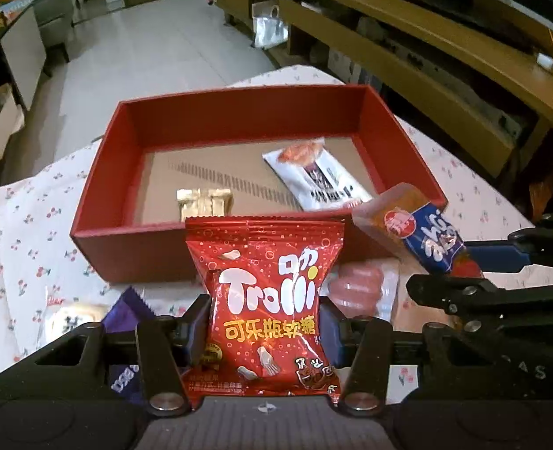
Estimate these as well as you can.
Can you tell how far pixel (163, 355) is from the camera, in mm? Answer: 79 millimetres.
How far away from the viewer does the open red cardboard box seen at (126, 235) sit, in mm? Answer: 207 millimetres.
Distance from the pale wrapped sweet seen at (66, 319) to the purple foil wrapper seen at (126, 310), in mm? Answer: 51 millimetres.
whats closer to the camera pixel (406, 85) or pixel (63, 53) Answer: Pixel (406, 85).
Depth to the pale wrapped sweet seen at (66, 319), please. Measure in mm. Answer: 195 millimetres.
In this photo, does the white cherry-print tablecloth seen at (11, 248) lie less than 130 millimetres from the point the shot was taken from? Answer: No.
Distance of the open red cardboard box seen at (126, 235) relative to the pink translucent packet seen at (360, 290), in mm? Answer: 179 millimetres.
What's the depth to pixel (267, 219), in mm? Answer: 162 millimetres.
